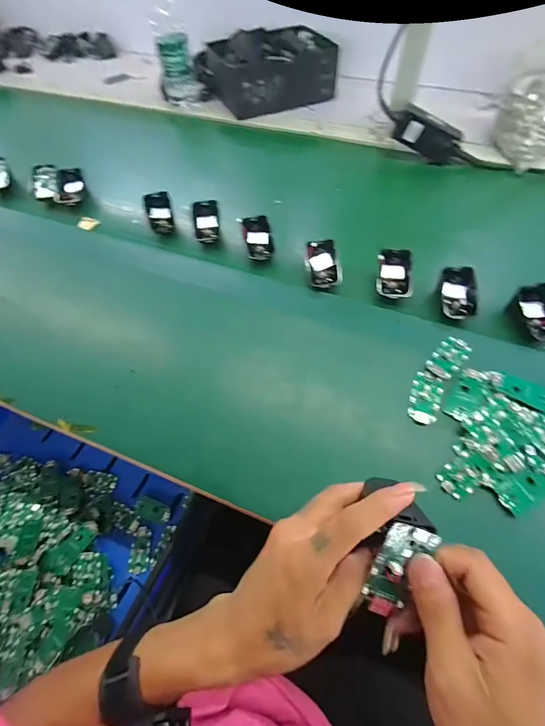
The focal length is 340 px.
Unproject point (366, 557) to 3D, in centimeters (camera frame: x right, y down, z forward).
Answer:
(6.2, 12.9, 22.4)

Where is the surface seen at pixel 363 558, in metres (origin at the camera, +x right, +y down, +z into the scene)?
(0.061, 0.130, 0.224)

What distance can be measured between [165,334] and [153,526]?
0.31m

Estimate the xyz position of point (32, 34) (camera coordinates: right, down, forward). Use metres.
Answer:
(-0.733, -1.004, 1.034)

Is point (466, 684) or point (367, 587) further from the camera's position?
point (367, 587)

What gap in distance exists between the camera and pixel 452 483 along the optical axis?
345 millimetres

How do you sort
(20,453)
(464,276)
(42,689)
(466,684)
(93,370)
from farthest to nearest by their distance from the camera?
1. (20,453)
2. (93,370)
3. (464,276)
4. (42,689)
5. (466,684)

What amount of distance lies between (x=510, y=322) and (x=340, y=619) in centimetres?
41.1

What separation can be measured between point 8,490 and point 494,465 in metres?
0.73

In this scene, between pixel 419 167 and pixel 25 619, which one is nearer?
pixel 25 619

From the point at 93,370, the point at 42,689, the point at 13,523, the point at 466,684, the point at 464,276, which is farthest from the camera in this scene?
the point at 13,523

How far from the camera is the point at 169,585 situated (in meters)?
0.51

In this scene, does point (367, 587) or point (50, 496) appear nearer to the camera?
point (367, 587)

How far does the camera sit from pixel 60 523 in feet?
1.80

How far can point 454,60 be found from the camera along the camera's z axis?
725 mm

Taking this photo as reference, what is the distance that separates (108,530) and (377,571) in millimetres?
492

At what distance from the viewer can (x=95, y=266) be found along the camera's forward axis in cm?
53.8

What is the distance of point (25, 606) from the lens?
1.599ft

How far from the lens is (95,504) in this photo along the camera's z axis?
0.57 m

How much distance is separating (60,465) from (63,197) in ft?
1.57

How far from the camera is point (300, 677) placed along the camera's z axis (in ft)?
1.37

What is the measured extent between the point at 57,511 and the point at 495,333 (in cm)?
72.8

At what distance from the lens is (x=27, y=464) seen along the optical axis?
2.009 feet
